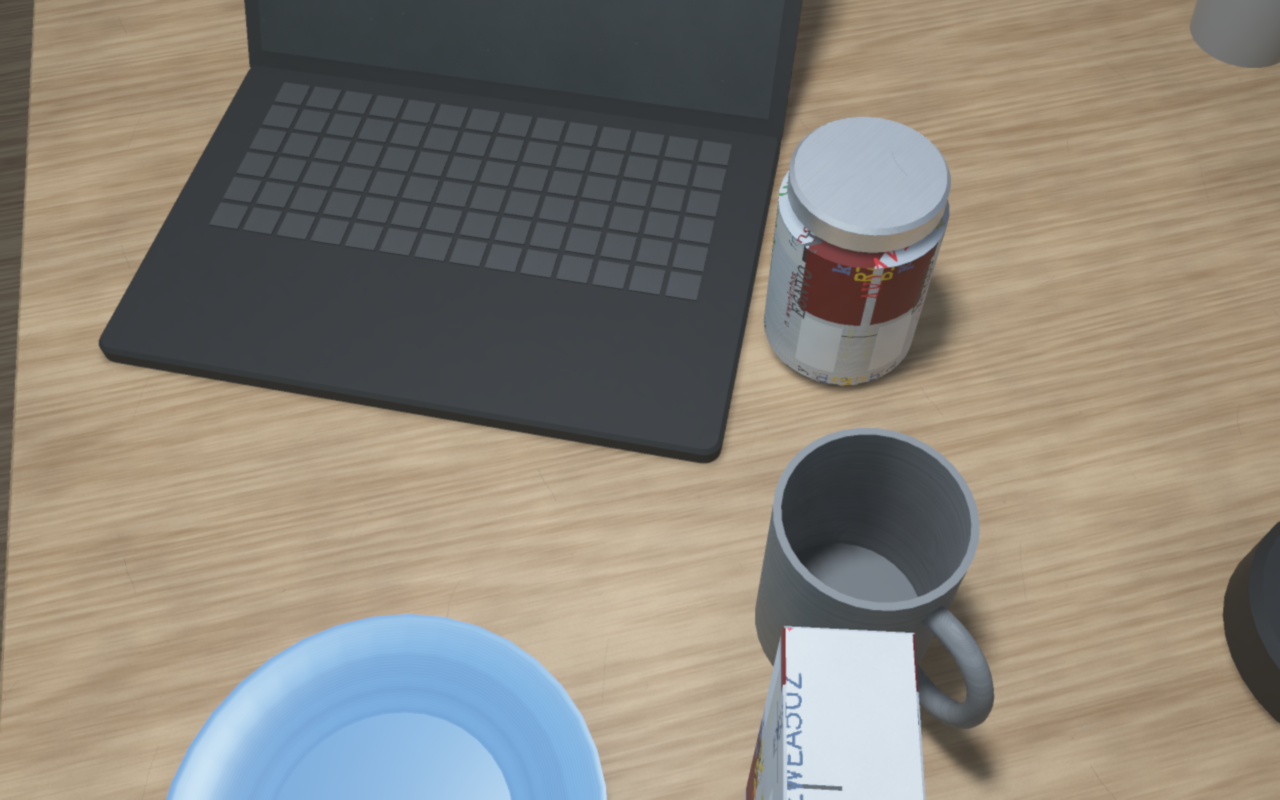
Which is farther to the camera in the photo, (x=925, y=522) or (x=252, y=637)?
(x=252, y=637)

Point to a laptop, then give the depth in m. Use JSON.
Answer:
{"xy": [482, 214], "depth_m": 0.637}

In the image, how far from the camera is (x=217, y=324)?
0.601 metres

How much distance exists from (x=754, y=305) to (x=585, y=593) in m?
0.181

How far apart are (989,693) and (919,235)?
0.623 ft

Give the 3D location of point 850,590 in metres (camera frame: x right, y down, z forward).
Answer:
(0.093, 0.084, 0.527)

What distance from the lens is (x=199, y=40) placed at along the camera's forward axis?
0.735m

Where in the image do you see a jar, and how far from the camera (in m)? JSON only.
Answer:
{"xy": [854, 248], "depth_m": 0.504}

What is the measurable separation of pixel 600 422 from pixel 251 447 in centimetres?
16.9

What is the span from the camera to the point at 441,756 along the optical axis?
489 mm

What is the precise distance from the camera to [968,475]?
562 millimetres

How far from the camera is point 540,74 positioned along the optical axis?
2.213 ft

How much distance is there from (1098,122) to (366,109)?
0.420 metres

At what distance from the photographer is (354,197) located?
0.645 meters

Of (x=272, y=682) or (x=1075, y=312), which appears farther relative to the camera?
(x=1075, y=312)

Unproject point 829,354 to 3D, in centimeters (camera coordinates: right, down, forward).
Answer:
(8.9, -2.1, 56.4)

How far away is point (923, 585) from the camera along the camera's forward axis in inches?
20.22

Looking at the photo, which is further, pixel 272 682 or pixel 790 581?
pixel 272 682

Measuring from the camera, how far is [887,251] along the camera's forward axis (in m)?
0.505
